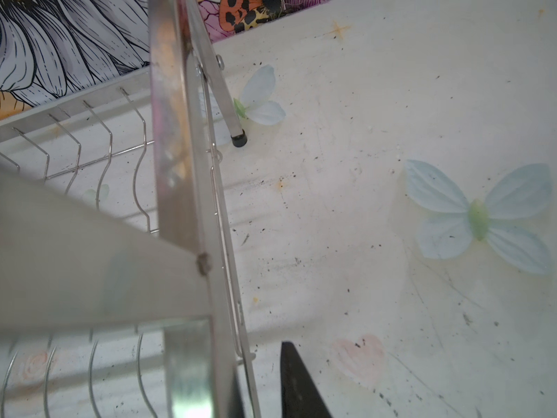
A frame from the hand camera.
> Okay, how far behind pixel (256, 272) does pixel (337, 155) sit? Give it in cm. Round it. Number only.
3
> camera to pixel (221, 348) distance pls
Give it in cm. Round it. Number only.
6
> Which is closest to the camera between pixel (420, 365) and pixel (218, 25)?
pixel (420, 365)
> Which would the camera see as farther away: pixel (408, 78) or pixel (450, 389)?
pixel (408, 78)
